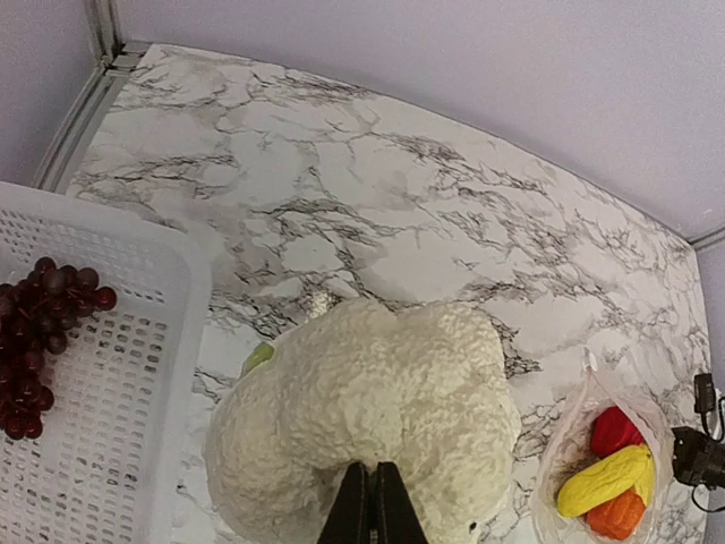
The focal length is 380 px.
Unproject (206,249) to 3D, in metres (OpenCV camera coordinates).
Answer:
(-0.150, -0.027, 0.329)

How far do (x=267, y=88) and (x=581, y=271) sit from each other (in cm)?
47.8

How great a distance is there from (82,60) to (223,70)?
0.196 m

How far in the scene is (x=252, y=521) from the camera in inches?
3.61

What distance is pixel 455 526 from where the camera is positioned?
87mm

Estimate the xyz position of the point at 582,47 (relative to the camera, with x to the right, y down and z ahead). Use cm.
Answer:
(25.6, -27.9, 35.2)

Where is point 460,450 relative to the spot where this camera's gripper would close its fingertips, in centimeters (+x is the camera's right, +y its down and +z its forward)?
(2.3, -0.7, 0.1)

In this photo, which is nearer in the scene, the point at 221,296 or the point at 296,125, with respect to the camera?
the point at 221,296

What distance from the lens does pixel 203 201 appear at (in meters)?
0.341

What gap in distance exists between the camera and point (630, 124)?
444mm

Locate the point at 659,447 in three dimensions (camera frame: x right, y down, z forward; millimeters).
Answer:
(379, 218, 366)

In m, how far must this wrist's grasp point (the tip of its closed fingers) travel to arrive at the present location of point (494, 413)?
0.041

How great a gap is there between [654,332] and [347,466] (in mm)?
645

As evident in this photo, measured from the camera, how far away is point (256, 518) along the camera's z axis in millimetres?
92

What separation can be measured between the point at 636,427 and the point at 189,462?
490mm

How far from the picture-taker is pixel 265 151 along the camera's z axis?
378 mm

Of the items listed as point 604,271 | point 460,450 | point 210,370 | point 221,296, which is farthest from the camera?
point 604,271

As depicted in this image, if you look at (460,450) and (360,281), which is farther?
(360,281)

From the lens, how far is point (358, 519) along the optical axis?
0.216ft

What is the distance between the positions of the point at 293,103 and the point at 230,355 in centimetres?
28.9

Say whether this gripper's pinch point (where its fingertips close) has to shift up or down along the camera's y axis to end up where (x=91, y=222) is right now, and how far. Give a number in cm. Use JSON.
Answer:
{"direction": "up", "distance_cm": 9.1}

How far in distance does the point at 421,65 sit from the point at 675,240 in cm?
65.3

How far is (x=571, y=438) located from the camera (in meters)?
0.398

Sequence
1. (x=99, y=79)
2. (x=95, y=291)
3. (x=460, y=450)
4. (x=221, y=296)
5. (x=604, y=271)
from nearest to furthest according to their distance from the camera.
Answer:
(x=460, y=450)
(x=95, y=291)
(x=221, y=296)
(x=99, y=79)
(x=604, y=271)

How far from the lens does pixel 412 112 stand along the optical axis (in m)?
0.464

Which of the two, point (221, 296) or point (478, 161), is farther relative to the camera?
point (478, 161)

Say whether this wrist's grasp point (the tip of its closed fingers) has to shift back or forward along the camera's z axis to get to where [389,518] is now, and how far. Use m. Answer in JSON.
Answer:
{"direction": "back", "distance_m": 0.027}
